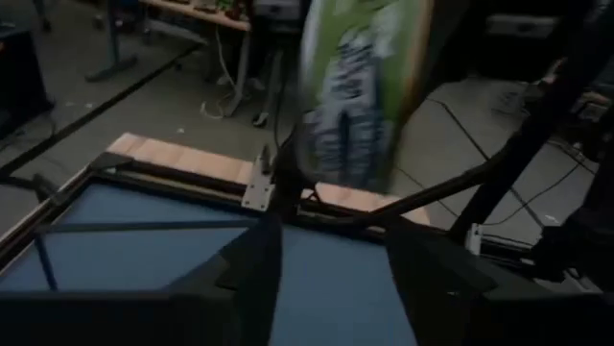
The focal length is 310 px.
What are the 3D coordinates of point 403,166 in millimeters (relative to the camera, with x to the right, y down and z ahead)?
(873, -83, 2867)

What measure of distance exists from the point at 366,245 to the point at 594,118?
538.5 centimetres

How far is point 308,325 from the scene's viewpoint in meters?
0.461

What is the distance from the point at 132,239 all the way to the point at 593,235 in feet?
2.836

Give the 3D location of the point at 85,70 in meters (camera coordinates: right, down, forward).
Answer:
(-1.958, -0.921, 2.693)

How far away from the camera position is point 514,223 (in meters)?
2.567

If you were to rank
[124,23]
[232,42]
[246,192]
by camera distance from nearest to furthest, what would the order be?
[246,192], [232,42], [124,23]

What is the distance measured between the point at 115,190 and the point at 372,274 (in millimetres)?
503

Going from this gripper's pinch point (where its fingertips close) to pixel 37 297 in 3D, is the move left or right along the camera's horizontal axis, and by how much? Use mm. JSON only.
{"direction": "left", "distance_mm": 41}

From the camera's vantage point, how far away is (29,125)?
1.936 meters

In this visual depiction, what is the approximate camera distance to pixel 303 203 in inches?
25.94

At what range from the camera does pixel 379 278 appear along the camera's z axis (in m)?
0.566

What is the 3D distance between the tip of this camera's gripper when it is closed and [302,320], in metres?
0.407

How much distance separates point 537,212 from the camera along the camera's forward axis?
2793 mm

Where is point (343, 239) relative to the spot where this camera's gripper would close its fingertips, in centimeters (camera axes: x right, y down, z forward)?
(6.0, 10.9, 51.4)

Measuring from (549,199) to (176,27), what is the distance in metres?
4.397

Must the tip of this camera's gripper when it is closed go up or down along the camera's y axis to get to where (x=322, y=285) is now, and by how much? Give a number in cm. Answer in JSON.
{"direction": "down", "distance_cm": 16.7}

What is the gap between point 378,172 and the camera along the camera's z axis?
10.1cm

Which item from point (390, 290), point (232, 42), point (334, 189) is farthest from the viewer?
point (232, 42)

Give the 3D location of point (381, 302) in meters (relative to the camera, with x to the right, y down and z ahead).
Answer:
(0.123, 0.215, 0.527)

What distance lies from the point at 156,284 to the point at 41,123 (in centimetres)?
220.5

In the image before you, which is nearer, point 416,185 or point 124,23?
point 416,185

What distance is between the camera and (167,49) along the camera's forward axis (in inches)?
140.78

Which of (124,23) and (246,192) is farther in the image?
(124,23)

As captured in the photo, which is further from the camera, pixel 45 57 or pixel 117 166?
pixel 45 57

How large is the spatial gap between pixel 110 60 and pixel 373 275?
3.188m

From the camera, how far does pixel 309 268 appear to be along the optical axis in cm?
54.5
